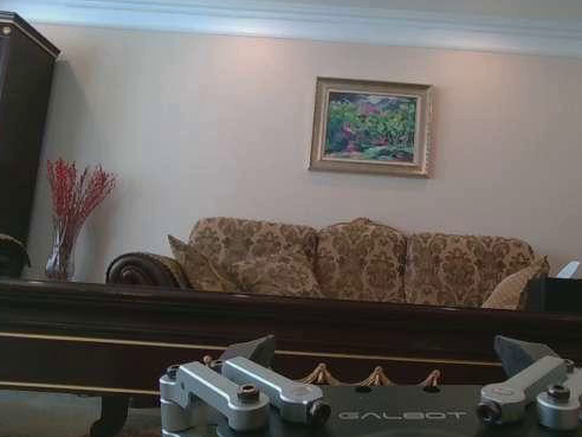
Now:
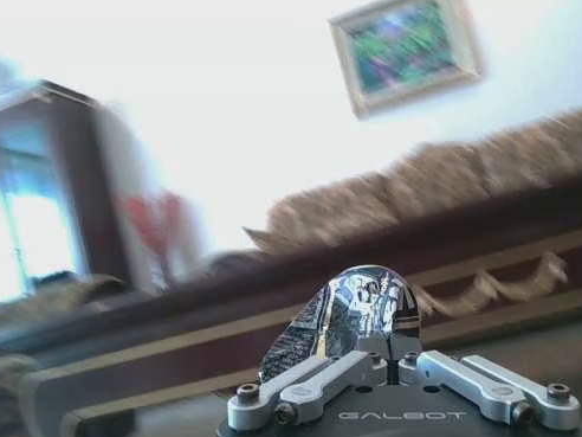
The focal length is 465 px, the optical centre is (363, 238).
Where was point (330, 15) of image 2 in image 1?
[321, 75]
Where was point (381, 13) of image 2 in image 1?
[365, 90]
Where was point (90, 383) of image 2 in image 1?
out of view
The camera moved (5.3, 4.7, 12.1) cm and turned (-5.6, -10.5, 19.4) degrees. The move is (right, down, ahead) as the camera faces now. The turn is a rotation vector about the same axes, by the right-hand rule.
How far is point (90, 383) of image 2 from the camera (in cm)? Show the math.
Same point in image 1: out of view, so can't triangulate
Estimated depth ≈ 81.9 cm
